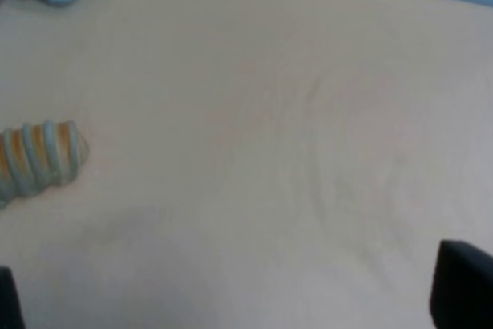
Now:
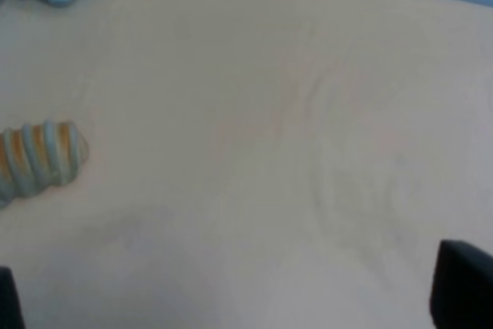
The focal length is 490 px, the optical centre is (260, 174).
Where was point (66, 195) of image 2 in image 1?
[66, 195]
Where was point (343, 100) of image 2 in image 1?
[343, 101]
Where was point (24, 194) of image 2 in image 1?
[24, 194]
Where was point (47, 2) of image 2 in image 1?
[47, 1]
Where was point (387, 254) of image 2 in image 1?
[387, 255]
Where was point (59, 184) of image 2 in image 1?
[59, 184]
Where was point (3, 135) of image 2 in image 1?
[3, 135]
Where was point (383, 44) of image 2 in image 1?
[383, 44]
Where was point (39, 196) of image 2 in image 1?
[39, 196]
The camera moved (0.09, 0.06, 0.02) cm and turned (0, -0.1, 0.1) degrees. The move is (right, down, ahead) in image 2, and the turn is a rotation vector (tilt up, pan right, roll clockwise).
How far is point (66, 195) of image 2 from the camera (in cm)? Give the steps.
Match in image 1: (66, 195)
Lens distortion: small
With the camera's turn undone = (66, 195) rotated by (0, 0.1, -0.1) degrees = (67, 195)
Disparity in x = 67 − 66 = 1 px, too small to triangulate
Estimated depth ≈ 42.3 cm
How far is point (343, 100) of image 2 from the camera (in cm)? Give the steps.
Match in image 1: (343, 101)
Lens distortion: small
With the camera's turn undone = (343, 101) rotated by (0, 0.1, -0.1) degrees = (344, 101)
Disparity in x = 344 − 343 = 1 px, too small to triangulate
Estimated depth ≈ 49.7 cm
